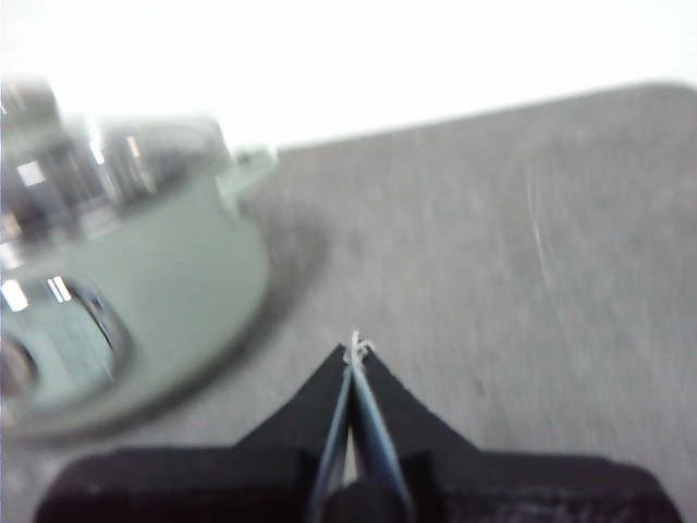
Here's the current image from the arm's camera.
Q: Does the end effector need a leftward or rightward shift to align with the pot at 121,295?
a. left
b. right
A: a
Q: what is distance of the pot at 121,295 to the camera
a. 156 millimeters
b. 275 millimeters
c. 485 millimeters
A: b
